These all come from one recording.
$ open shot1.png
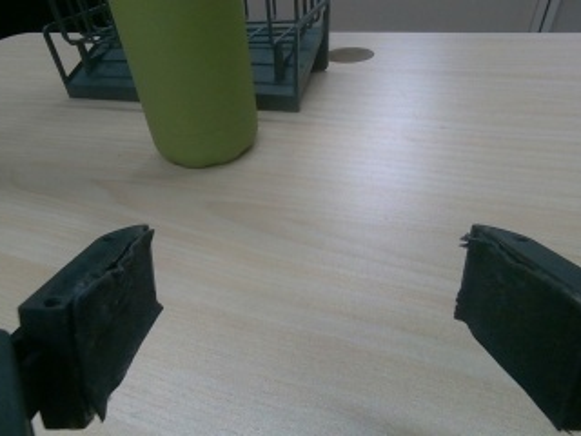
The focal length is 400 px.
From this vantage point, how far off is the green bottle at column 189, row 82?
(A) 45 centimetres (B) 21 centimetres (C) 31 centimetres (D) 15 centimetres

(B) 21 centimetres

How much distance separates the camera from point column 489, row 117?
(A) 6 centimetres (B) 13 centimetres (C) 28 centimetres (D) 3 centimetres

(C) 28 centimetres

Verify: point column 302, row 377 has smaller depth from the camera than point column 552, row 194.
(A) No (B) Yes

(B) Yes

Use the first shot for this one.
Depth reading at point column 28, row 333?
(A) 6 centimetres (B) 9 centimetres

(A) 6 centimetres

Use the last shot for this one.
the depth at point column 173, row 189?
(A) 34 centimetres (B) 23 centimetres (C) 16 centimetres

(B) 23 centimetres

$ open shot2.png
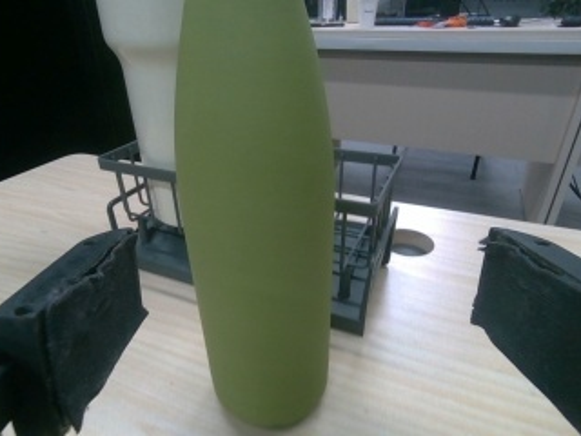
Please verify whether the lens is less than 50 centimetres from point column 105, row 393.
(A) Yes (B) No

(A) Yes

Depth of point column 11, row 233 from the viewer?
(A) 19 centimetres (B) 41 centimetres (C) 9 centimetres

(B) 41 centimetres

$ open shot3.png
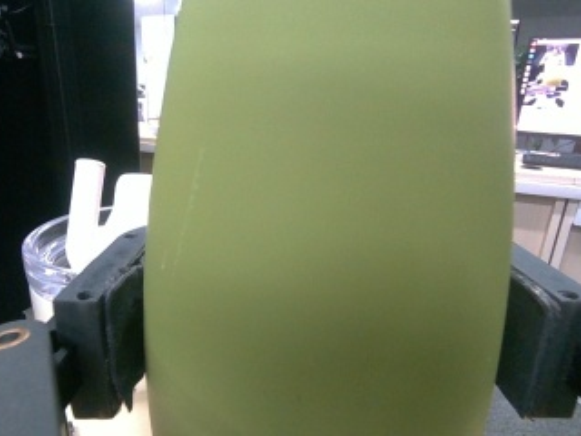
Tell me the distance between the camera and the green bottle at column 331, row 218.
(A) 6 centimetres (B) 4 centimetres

(A) 6 centimetres

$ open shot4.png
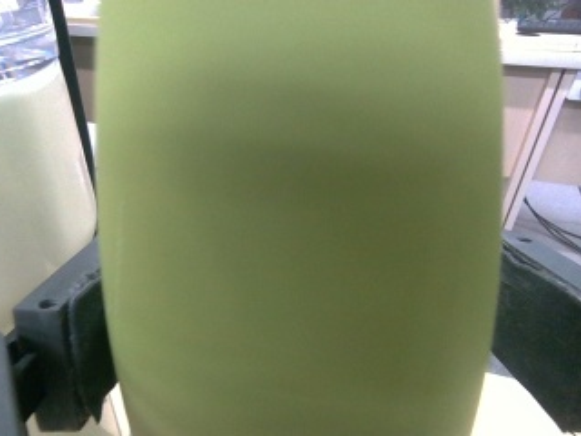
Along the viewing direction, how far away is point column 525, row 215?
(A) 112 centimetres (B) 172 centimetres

(B) 172 centimetres

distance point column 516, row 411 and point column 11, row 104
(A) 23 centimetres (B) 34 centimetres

(B) 34 centimetres

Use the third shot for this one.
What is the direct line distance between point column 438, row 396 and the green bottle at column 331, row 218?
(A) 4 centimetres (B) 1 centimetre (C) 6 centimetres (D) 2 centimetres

(A) 4 centimetres

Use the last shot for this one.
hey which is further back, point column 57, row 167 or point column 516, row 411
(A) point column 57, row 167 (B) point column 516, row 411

(B) point column 516, row 411

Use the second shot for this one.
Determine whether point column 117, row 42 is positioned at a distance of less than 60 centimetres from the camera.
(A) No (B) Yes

(B) Yes

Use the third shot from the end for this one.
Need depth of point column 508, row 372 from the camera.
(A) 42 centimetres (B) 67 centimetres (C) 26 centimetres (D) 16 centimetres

(C) 26 centimetres

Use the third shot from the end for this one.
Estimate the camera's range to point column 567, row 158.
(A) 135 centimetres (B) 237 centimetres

(A) 135 centimetres

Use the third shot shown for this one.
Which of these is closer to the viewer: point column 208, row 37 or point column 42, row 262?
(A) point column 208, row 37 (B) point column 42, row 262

(A) point column 208, row 37

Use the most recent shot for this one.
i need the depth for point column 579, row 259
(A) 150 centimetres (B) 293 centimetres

(A) 150 centimetres

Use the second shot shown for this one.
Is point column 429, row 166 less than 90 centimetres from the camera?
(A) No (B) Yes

(A) No

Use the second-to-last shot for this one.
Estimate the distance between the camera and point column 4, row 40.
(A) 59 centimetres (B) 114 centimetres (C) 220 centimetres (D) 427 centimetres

(B) 114 centimetres

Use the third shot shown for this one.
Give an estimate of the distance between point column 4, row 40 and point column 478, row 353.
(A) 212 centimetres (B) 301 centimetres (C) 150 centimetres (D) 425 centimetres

(C) 150 centimetres

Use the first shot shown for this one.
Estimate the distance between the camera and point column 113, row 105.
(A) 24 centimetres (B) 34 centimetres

(B) 34 centimetres

